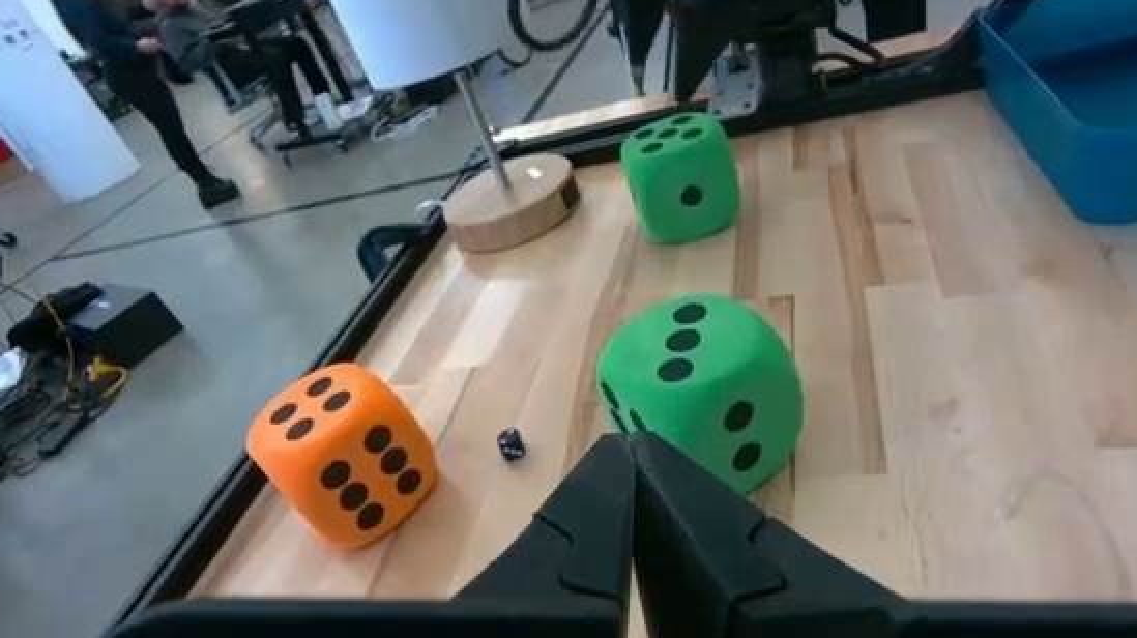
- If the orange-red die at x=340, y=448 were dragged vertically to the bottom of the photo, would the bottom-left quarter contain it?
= yes
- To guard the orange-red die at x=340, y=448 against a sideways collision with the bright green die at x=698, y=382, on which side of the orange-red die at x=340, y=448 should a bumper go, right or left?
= right
